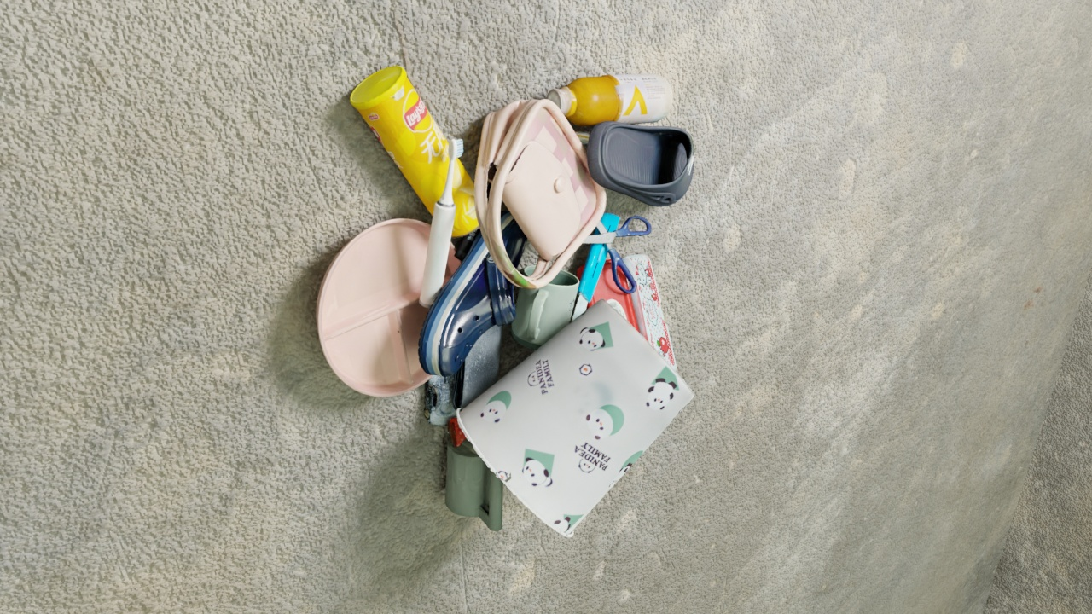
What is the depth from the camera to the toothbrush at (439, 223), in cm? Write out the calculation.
Edge pixels: (456, 137), (428, 307)
Actual size across the line of sight ≈ 20.9 cm
Apparent size = √((456 − 428)² + (307 − 137)²) = 172 px
Focal length ≈ 780 px
Depth = focal length × actual size ÷ apparent size = 780 × 20.9 ÷ 172 = 94.8 cm
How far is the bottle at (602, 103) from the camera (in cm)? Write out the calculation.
Edge pixels: (546, 97), (672, 90)
Actual size across the line of sight ≈ 17.2 cm
Apparent size = √((672 − 546)² + (97 − 90)²) = 126 px
Depth = focal length × actual size ÷ apparent size = 780 × 17.2 ÷ 126 = 106.5 cm
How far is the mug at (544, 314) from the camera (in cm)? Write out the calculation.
Edge pixels: (573, 274), (519, 342)
Actual size across the line of sight ≈ 12.5 cm
Apparent size = √((573 − 519)² + (342 − 274)²) = 87 px
Depth = focal length × actual size ÷ apparent size = 780 × 12.5 ÷ 87 = 112.1 cm
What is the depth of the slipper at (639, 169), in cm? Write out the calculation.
Edge pixels: (587, 162), (693, 162)
Actual size across the line of sight ≈ 14.8 cm
Apparent size = 693 − 587 = 106 px
Depth = focal length × actual size ÷ apparent size = 780 × 14.8 ÷ 106 = 108.9 cm
